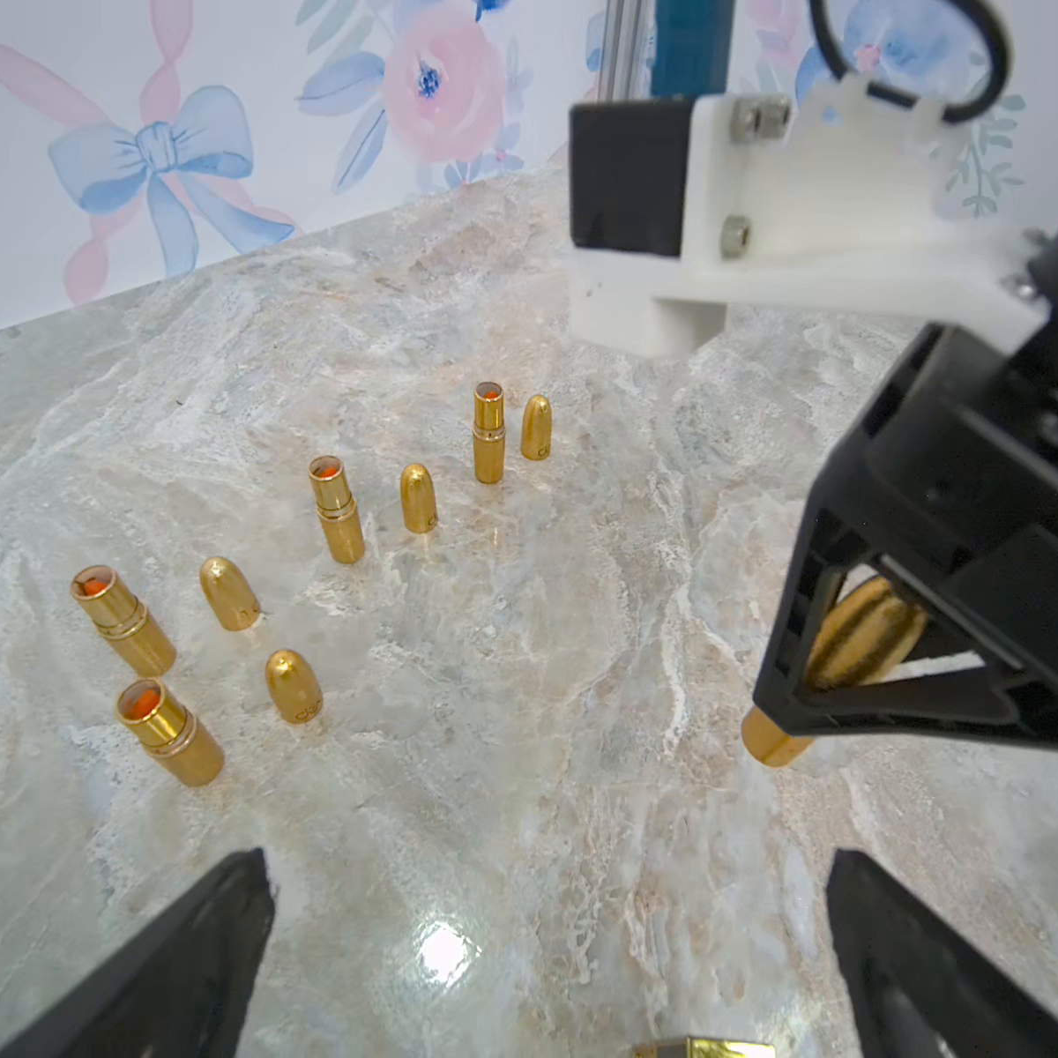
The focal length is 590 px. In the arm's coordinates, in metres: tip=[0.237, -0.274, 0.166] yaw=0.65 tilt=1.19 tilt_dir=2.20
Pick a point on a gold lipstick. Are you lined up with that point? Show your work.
Gold lipstick: at (123, 619)
Where the gripper would land if lowered vertically: (526, 996)
Offset right in the image ≈ -0.174 m
Offset up in the image ≈ 0.117 m
Image right, in the arm's axes = (cos(yaw), sin(yaw)) = (cos(0.65), sin(0.65)) = (0.796, 0.605)
Image up, in the arm's axes = (-sin(yaw), cos(yaw)) = (-0.605, 0.796)
Move = offset right × image right + offset up × image up = -0.174 × (0.796, 0.605) + 0.117 × (-0.605, 0.796) = (-0.209, -0.012) m
New position = tip + move = (0.237, -0.274) + (-0.209, -0.012) = (0.028, -0.286) m
Distance to move = √((-0.209)² + (-0.012)²) = 0.209 m
Lined up (within 0.02 m)? 0.209 ≥ 0.02, so no
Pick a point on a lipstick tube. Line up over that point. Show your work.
Lipstick tube: at (176, 740)
Where the gripper would land if lowered vertically: (526, 996)
Offset right in the image ≈ -0.134 m
Offset up in the image ≈ 0.069 m
Image right, in the arm's axes = (cos(yaw), sin(yaw)) = (cos(0.65), sin(0.65)) = (0.796, 0.605)
Image up, in the arm's axes = (-sin(yaw), cos(yaw)) = (-0.605, 0.796)
Move = offset right × image right + offset up × image up = -0.134 × (0.796, 0.605) + 0.069 × (-0.605, 0.796) = (-0.148, -0.026) m
New position = tip + move = (0.237, -0.274) + (-0.148, -0.026) = (0.089, -0.300) m
Distance to move = √((-0.148)² + (-0.026)²) = 0.150 m
Already lined up (within 0.02 m)? 0.150 ≥ 0.02, so no
